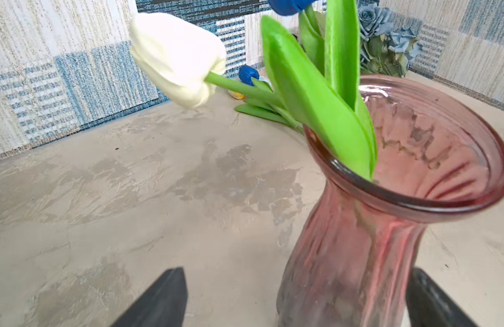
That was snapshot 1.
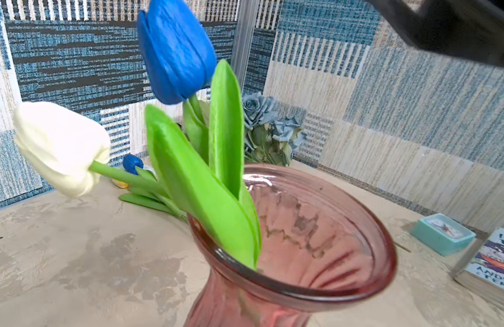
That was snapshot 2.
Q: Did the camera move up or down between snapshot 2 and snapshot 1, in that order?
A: down
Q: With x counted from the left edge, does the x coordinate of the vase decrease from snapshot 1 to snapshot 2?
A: yes
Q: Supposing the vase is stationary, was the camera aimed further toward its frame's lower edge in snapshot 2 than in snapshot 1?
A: no
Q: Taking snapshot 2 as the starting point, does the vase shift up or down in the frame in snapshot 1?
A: up
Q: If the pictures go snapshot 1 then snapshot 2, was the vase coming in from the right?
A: yes
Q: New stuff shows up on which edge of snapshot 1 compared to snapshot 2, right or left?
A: left
